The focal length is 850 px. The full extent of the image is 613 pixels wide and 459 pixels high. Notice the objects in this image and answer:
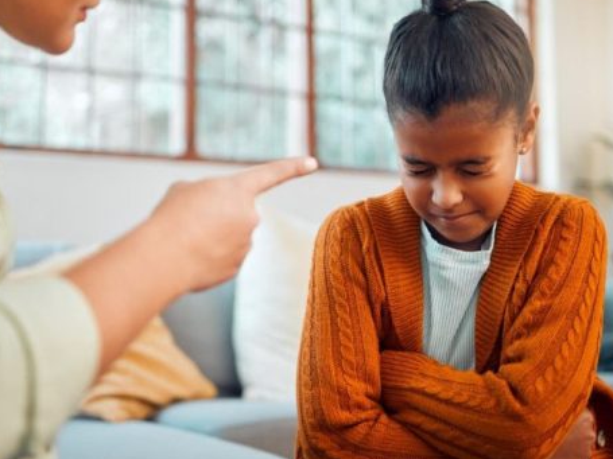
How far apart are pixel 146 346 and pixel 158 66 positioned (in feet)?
6.37

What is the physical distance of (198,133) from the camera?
158 inches

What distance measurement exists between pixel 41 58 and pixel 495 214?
292cm

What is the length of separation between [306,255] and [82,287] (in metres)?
2.21

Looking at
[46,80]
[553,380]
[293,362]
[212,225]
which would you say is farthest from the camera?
[46,80]

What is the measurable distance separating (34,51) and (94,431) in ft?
6.85

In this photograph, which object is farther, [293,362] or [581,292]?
[293,362]

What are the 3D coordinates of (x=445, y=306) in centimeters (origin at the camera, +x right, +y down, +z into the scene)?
(19, 10, 117)

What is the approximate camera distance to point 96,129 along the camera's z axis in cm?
372

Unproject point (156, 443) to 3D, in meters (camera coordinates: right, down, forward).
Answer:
(-0.31, 0.44, 1.75)

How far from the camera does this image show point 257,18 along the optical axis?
14.0 ft

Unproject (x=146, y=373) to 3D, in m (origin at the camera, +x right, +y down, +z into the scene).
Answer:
(-0.43, 0.39, 2.30)

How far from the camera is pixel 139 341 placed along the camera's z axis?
7.77 ft

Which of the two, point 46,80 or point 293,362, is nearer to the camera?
point 293,362

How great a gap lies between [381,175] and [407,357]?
3487mm

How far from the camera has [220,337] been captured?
266cm

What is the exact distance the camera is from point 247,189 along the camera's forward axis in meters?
0.66

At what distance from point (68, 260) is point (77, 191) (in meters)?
1.17

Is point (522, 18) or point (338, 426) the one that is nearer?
point (338, 426)

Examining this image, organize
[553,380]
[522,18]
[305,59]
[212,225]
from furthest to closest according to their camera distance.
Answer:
[522,18] → [305,59] → [553,380] → [212,225]

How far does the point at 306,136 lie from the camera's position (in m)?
4.36

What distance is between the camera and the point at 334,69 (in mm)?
4567

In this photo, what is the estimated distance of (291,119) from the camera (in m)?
4.38
